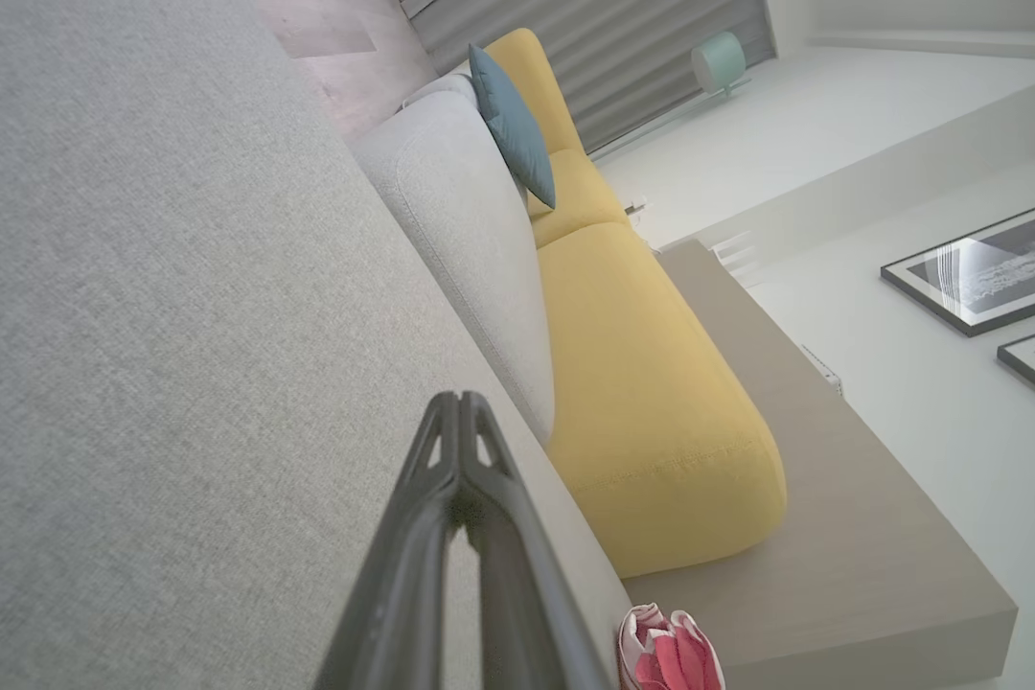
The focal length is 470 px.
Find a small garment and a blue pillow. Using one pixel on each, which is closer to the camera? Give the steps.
Small garment: pixel (667, 655), depth ≈ 44.4 cm
Blue pillow: pixel (509, 118), depth ≈ 159.5 cm
Comparison: 44.4 < 159.5
Closer: small garment
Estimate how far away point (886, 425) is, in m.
1.181
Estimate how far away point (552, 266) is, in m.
1.528
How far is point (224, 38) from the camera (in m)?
0.287
